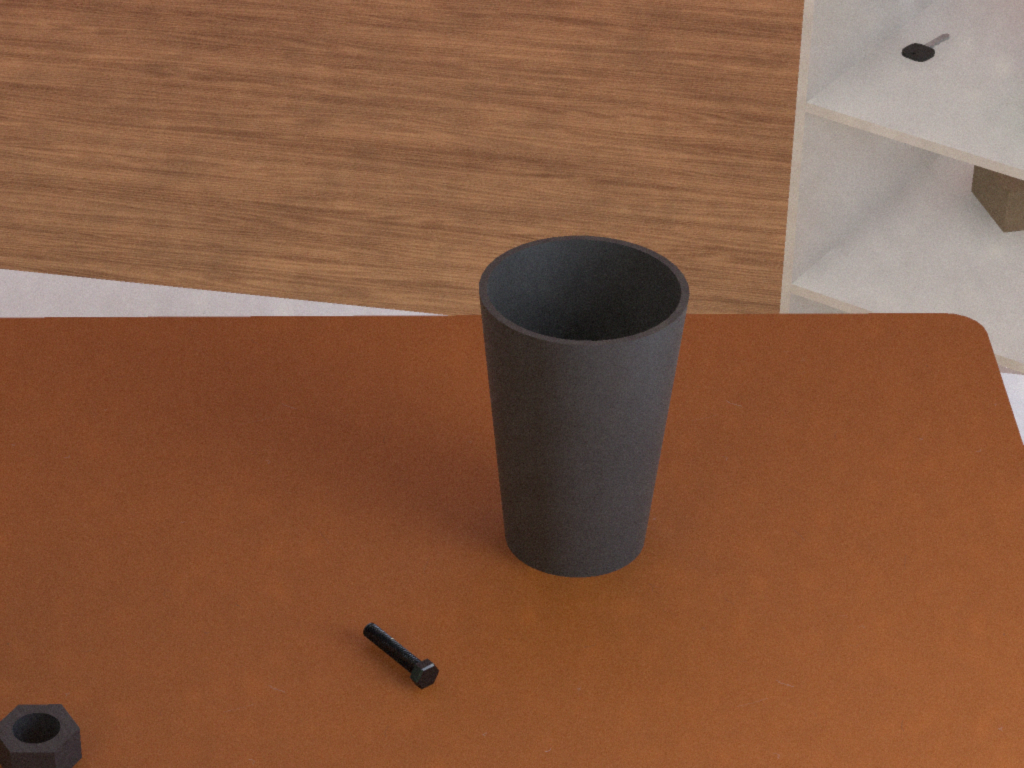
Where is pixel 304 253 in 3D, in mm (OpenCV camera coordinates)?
(-187, -117, 2682)

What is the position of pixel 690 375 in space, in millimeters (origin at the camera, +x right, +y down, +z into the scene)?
(74, -4, 1241)

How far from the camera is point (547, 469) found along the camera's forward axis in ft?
3.582

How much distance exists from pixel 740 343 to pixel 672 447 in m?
0.085

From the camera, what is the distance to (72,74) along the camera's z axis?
116.71 inches

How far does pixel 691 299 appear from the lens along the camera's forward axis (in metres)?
2.627

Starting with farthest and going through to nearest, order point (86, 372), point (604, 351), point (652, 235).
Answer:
point (652, 235), point (86, 372), point (604, 351)

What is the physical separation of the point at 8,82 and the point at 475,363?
179.2cm

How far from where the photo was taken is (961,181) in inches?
97.29

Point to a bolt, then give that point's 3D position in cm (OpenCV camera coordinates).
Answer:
[402, 656], at (-3.9, 9.8, 107.0)

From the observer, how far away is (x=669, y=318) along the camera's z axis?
1.068m

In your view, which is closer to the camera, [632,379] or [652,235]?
[632,379]

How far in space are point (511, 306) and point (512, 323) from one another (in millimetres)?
49

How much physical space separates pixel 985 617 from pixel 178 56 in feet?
6.583

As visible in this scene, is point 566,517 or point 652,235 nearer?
point 566,517

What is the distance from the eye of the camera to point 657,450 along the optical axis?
1107 millimetres

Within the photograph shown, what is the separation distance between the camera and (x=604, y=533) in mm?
1111

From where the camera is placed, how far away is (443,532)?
1.145 meters

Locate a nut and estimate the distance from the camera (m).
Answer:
[39, 737], 1.035 m
